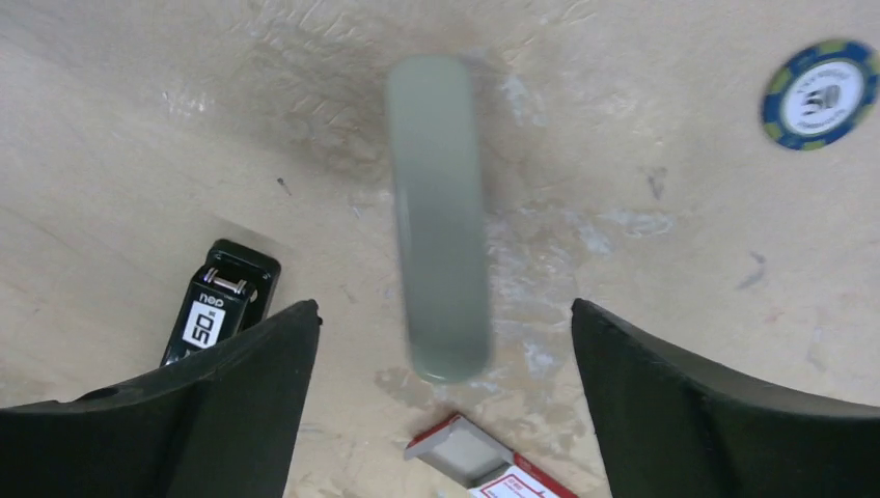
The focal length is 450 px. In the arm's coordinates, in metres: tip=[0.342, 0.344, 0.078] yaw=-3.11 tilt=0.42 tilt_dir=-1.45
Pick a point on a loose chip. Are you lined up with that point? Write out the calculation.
Loose chip: pixel (820, 93)
Going straight down, the gripper lands at: (442, 334)
Gap right in the picture: about 0.140 m
Gap up in the picture: about 0.074 m
Picture right, in the arm's axes = (cos(yaw), sin(yaw)) = (cos(-3.11), sin(-3.11)) = (-1.000, -0.032)
Picture up, in the arm's axes = (-sin(yaw), cos(yaw)) = (0.032, -1.000)
Move = gap right * picture right + gap up * picture up = 0.140 * (-1.000, -0.032) + 0.074 * (0.032, -1.000) = (-0.138, -0.078) m
New position = tip + move = (0.342, 0.344) + (-0.138, -0.078) = (0.204, 0.266) m
Length of the move = sqrt((-0.138)^2 + (-0.078)^2) = 0.159 m
Lined up (within 0.02 m)? 0.159 >= 0.02, so no
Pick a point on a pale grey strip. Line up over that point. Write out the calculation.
Pale grey strip: pixel (436, 218)
Going straight down, the gripper lands at: (442, 334)
Gap right in the picture: about -0.002 m
Gap up in the picture: about 0.039 m
Picture right, in the arm's axes = (cos(yaw), sin(yaw)) = (cos(-3.11), sin(-3.11)) = (-1.000, -0.032)
Picture up, in the arm's axes = (-sin(yaw), cos(yaw)) = (0.032, -1.000)
Move = gap right * picture right + gap up * picture up = -0.002 * (-1.000, -0.032) + 0.039 * (0.032, -1.000) = (0.003, -0.039) m
New position = tip + move = (0.342, 0.344) + (0.003, -0.039) = (0.345, 0.305) m
Length of the move = sqrt(0.003^2 + (-0.039)^2) = 0.039 m
Already lined up (within 0.02 m)? 0.039 >= 0.02, so no
